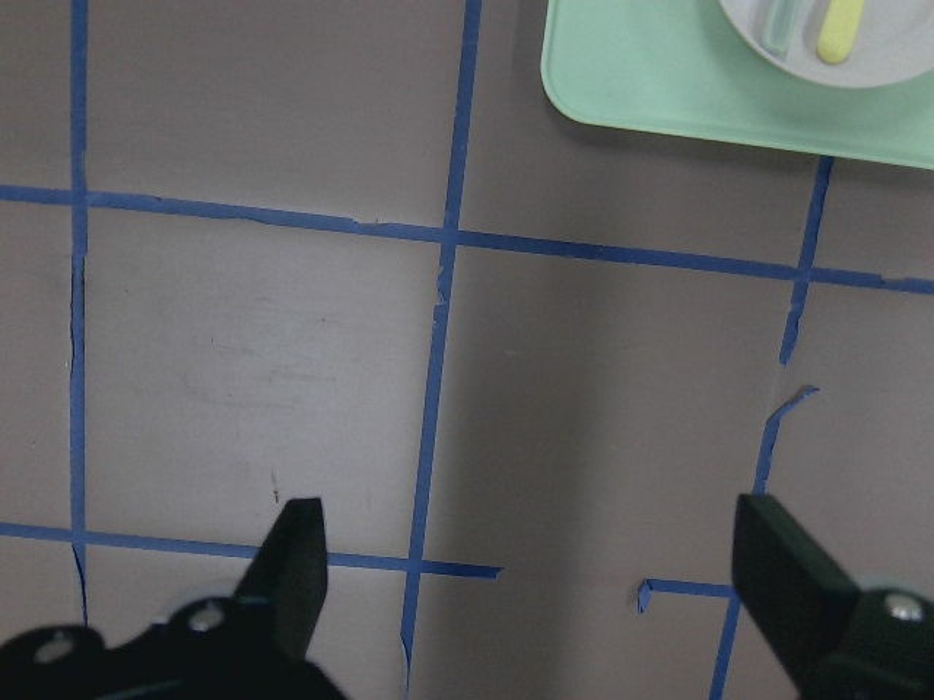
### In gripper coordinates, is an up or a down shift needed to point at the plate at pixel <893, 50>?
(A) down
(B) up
(B)

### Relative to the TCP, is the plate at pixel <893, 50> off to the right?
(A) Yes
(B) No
(A)

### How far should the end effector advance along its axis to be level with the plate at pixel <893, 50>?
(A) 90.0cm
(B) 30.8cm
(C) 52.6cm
(B)

